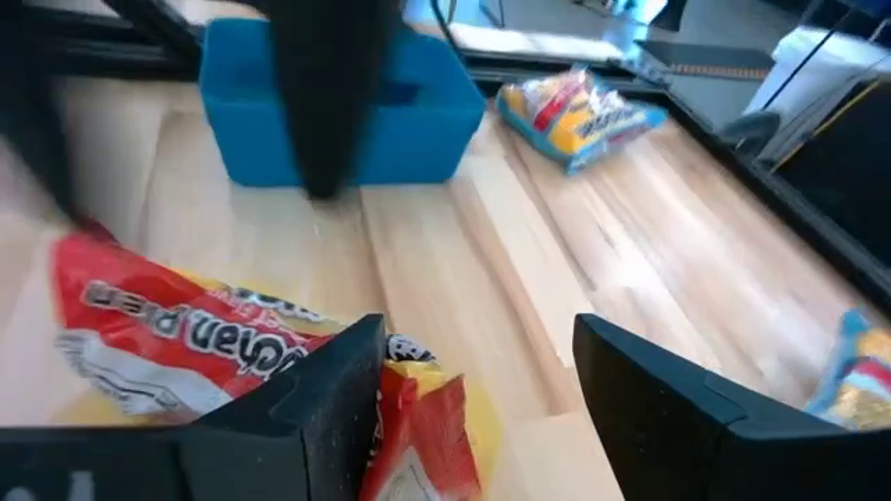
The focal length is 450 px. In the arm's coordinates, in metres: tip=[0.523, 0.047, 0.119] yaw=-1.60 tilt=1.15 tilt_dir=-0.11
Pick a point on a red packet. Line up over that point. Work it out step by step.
Red packet: at (183, 334)
Going straight down, the gripper lands at: (412, 495)
Offset right in the image ≈ -0.075 m
Offset up in the image ≈ 0.003 m
Image right, in the arm's axes = (cos(yaw), sin(yaw)) = (cos(-1.60), sin(-1.60)) = (-0.029, -1.000)
Image up, in the arm's axes = (-sin(yaw), cos(yaw)) = (1.000, -0.029)
Move = offset right × image right + offset up × image up = -0.075 × (-0.029, -1.000) + 0.003 × (1.000, -0.029) = (0.005, 0.075) m
Target = tip + move = (0.523, 0.047) + (0.005, 0.075) = (0.528, 0.122) m
Distance to move = √(0.005² + 0.075²) = 0.075 m
Lined up already (within 0.02 m)? 0.075 ≥ 0.02, so no
